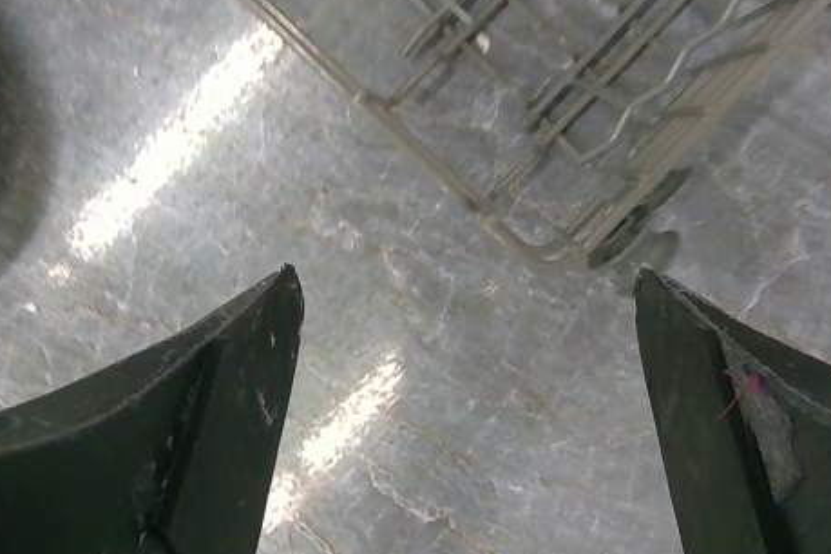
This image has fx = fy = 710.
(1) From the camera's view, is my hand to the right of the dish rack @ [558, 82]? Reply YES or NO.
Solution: NO
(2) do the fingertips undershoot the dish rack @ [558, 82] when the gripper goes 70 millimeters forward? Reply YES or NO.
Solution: YES
